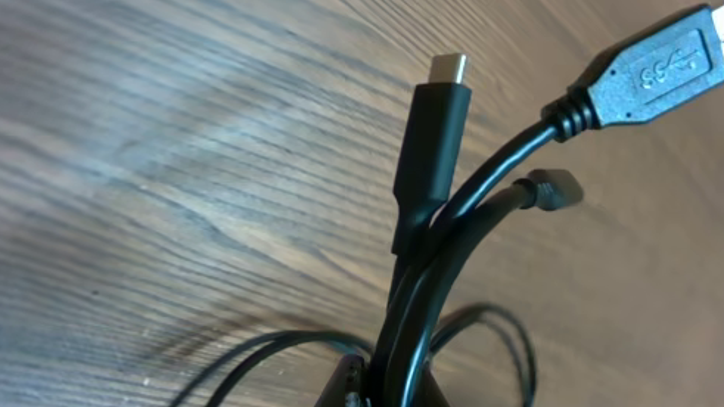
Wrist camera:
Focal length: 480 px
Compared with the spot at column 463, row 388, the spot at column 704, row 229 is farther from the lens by 16.2 centimeters.
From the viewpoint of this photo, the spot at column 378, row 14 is 26.1 centimeters away.
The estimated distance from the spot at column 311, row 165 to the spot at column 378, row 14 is 9.1 centimeters.
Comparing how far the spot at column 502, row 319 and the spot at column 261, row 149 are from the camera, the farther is the spot at column 502, row 319.
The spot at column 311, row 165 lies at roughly 25.0 centimeters from the camera.
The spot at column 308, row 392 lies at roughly 26.3 centimeters from the camera.
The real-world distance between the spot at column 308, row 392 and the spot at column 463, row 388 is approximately 11.9 centimeters.
